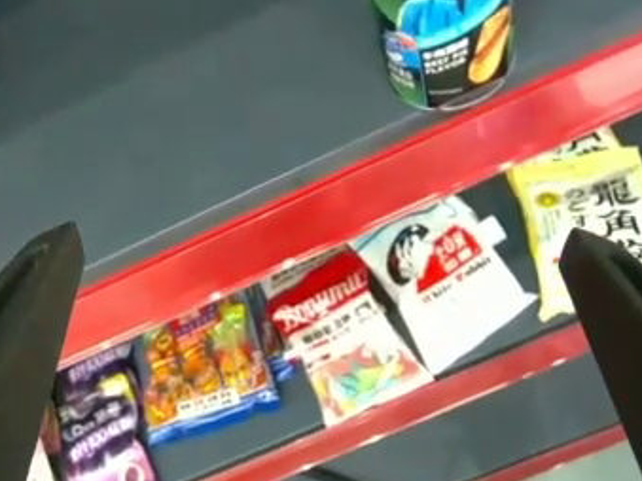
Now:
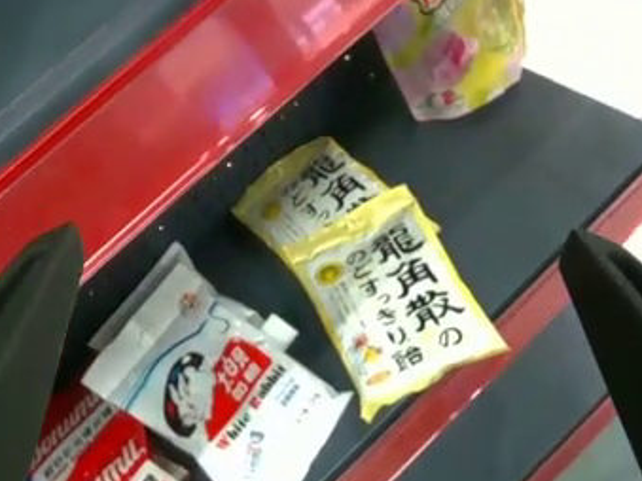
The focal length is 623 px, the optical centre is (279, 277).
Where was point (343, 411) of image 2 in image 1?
[526, 307]
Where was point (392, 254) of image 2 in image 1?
[607, 201]
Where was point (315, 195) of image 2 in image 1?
hidden
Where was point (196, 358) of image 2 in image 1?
[422, 230]
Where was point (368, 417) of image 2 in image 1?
[544, 318]
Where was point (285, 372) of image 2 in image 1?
[489, 262]
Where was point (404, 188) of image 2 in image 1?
[635, 150]
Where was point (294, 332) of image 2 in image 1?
[503, 235]
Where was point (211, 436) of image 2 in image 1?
[419, 290]
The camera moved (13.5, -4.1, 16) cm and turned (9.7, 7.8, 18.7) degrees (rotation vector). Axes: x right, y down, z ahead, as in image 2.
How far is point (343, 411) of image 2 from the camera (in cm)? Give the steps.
In image 1: (526, 307)
Lens distortion: small
Without the rotation = (526, 307) rotated by (-9.7, -7.8, -18.7) degrees = (449, 343)
Disparity in x = 449 - 343 = 106 px
Pixels from centre = 449 - 279 = 170 px
Depth = (focal length * move right - pixels from centre * move ahead) / disparity = (623 * 13.5 - 170 * 16) / 106 = (8410.5 - 2720) / 106 = 5690.5 / 106 = 53.7 cm
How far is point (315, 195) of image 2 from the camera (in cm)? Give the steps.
In image 1: hidden, so can't triangulate
Depth ≈ 63.7 cm
